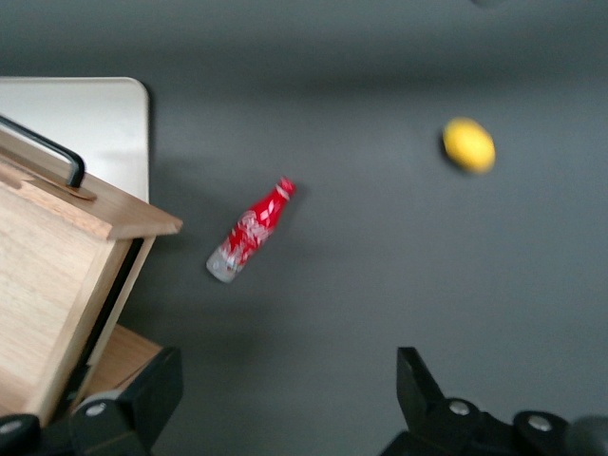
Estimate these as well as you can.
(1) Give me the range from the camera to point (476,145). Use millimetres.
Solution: 541mm
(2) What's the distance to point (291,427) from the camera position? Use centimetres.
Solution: 64.9cm
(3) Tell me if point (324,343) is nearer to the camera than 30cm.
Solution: No
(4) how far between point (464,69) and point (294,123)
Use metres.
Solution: 0.279m
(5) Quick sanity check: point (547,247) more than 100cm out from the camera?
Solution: No
